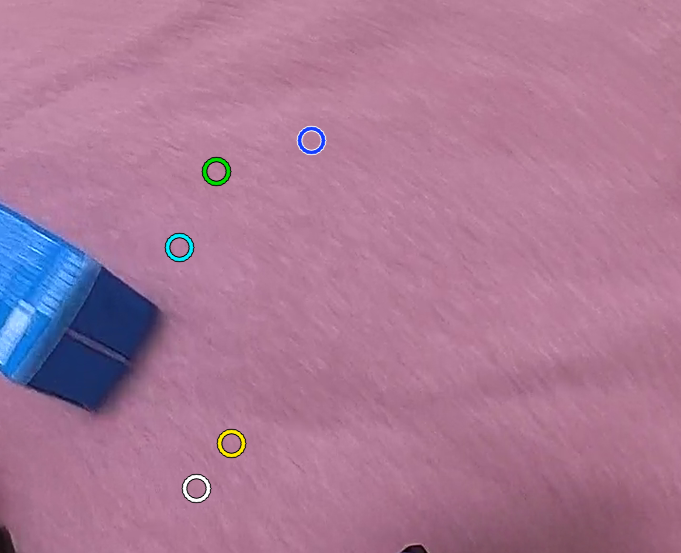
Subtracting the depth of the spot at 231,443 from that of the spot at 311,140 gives 3.9 cm.
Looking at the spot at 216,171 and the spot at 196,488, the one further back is the spot at 216,171.
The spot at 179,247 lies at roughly 20.9 cm from the camera.
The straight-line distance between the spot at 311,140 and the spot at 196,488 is 13.2 cm.
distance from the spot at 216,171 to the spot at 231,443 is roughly 10.3 cm
